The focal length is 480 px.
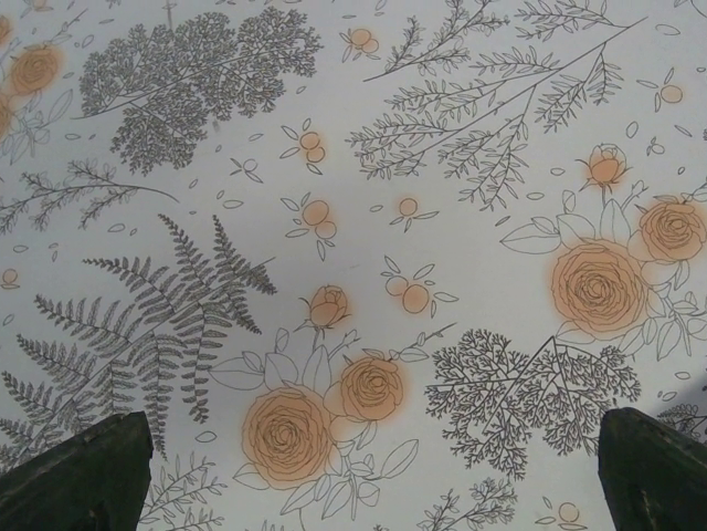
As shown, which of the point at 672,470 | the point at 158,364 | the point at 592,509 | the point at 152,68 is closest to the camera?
the point at 672,470

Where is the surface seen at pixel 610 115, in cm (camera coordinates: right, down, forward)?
(11.8, -6.9, 21.5)

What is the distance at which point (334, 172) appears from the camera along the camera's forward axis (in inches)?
8.93

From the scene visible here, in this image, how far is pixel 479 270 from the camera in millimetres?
208

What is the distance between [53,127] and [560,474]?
293 mm

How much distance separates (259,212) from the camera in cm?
22.7

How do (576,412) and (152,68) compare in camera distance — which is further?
(152,68)

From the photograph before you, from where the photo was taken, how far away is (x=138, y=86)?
25.2 cm

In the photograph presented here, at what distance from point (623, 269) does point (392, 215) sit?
10.2 centimetres

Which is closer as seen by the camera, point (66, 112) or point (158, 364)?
point (158, 364)

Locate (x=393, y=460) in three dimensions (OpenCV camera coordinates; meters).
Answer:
(0.017, 0.080, 0.196)

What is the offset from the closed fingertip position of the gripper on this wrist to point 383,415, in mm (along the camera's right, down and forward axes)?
(9, 28, 105)

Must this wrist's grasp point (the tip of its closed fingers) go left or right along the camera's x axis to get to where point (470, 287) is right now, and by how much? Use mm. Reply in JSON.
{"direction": "right", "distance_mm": 47}

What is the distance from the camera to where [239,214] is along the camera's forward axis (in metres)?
0.228

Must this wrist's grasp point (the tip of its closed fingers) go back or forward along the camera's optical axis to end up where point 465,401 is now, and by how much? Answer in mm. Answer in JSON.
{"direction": "forward", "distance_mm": 102}

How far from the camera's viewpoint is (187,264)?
0.226 meters

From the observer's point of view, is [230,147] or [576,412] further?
[230,147]

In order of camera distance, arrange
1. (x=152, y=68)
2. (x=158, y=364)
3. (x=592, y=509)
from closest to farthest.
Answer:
(x=592, y=509), (x=158, y=364), (x=152, y=68)

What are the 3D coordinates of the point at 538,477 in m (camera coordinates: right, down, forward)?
(0.073, 0.084, 0.187)

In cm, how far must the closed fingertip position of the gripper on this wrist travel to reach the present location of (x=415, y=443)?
11.0

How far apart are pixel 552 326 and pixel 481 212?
5.8 centimetres

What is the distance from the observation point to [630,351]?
0.193 m

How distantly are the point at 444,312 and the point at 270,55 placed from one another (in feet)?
0.515

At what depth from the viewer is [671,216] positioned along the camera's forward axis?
202 mm

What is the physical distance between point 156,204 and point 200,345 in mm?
74

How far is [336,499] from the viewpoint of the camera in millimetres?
195

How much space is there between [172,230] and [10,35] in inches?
6.30
